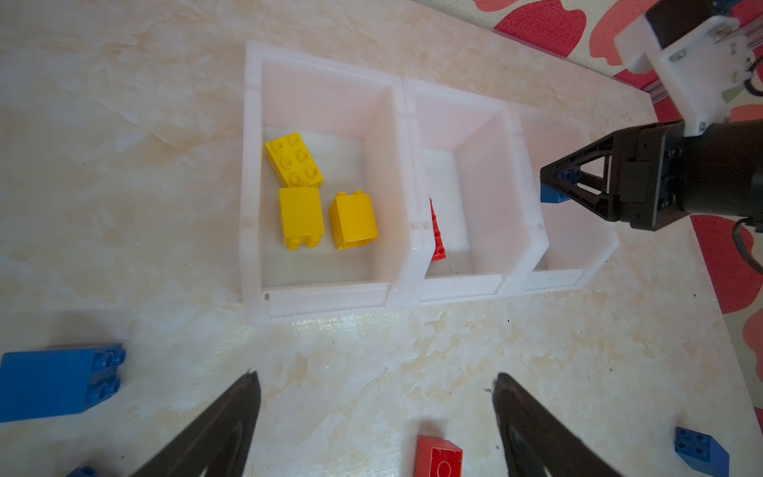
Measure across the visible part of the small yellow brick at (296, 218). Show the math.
Actual span ~ 3.2 cm
Edge pixels: (281, 220), (322, 215)
Span in pixels = sqrt((322 - 281)**2 + (220 - 215)**2) = 41 px
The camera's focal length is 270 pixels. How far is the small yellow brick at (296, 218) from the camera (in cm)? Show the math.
Depth = focal length * actual span / span in pixels = 270 * 3.2 / 41 = 21.1 cm
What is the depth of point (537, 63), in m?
0.454
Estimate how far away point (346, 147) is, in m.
0.281
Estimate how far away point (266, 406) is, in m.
0.205
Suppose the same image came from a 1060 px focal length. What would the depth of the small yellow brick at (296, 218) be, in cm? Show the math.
Depth = focal length * actual span / span in pixels = 1060 * 3.2 / 41 = 82.7 cm
